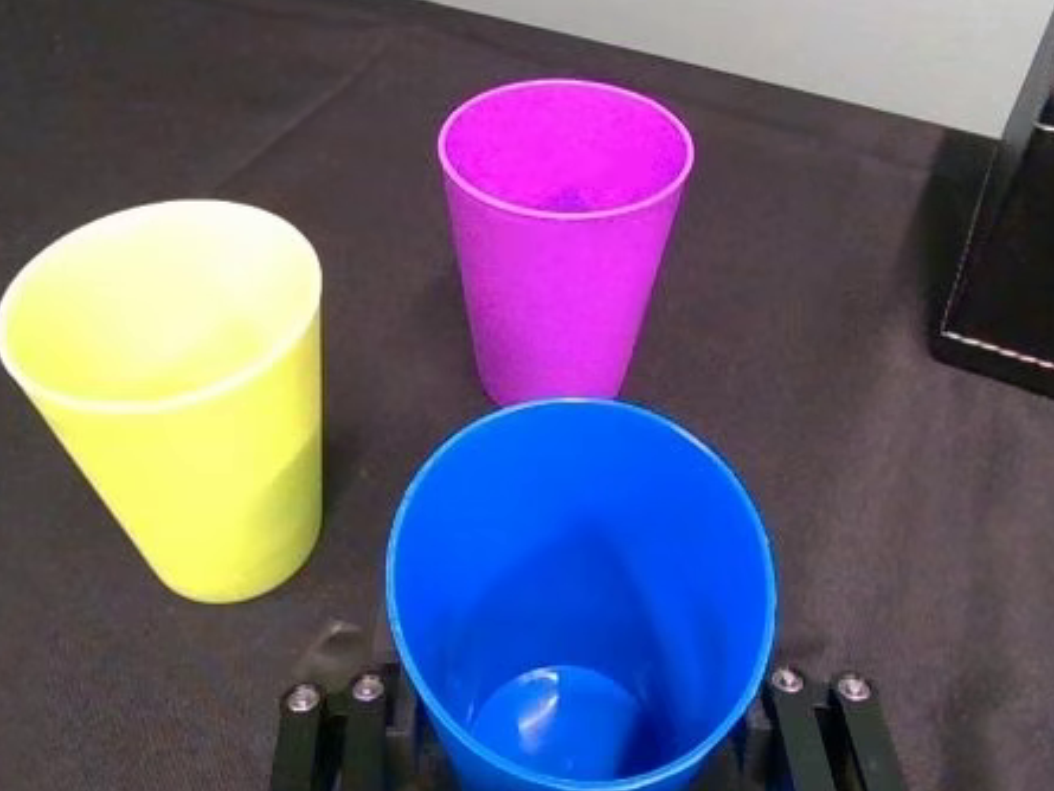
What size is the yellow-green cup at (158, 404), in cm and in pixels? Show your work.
Real size ≈ 8.7 cm
Edge pixels: (158, 204), (158, 576)
Size in pixels = 576 - 204 = 372 px
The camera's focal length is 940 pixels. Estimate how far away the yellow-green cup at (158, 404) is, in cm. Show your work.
Depth = focal length · real size / size in pixels = 940 · 8.7 / 372 = 22.0 cm
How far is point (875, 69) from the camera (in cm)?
65.4
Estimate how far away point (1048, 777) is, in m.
0.200
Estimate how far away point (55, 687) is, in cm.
21.1
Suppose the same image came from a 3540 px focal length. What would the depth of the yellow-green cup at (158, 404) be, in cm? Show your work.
Depth = focal length · real size / size in pixels = 3540 · 8.7 / 372 = 82.8 cm
